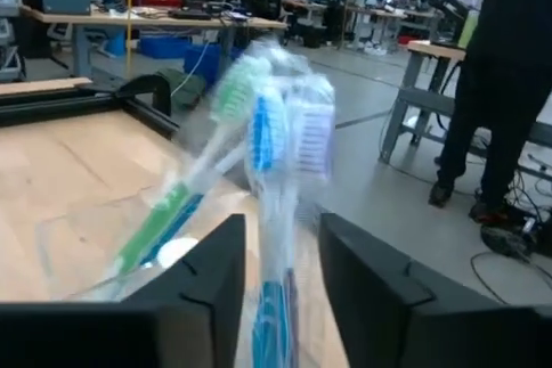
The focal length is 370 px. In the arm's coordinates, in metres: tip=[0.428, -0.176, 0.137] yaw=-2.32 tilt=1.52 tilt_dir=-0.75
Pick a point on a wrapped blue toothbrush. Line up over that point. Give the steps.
Wrapped blue toothbrush: pixel (267, 139)
Spot straight below the gripper: (270, 305)
Gap right in the image: about -0.005 m
Gap up in the image: about 0.035 m
Image right, in the arm's axes = (cos(yaw), sin(yaw)) = (cos(-2.32), sin(-2.32)) = (-0.681, -0.732)
Image up, in the arm's axes = (-sin(yaw), cos(yaw)) = (0.732, -0.681)
Move = gap right * image right + gap up * image up = -0.005 * (-0.681, -0.732) + 0.035 * (0.732, -0.681) = (0.029, -0.020) m
Target = tip + move = (0.428, -0.176) + (0.029, -0.020) = (0.457, -0.196) m
Length of the move = sqrt(0.029^2 + (-0.020)^2) = 0.035 m
Lined up to begin with (within 0.02 m)? 0.035 >= 0.02, so no
